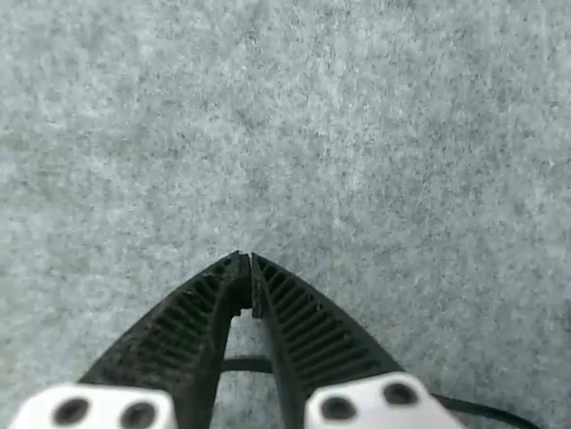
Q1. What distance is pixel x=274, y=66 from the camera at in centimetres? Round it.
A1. 14 cm

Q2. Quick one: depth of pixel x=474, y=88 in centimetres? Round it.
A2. 14 cm

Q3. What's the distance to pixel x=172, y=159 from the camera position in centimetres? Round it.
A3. 13 cm

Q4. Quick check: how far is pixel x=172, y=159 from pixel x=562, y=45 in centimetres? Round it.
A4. 14 cm

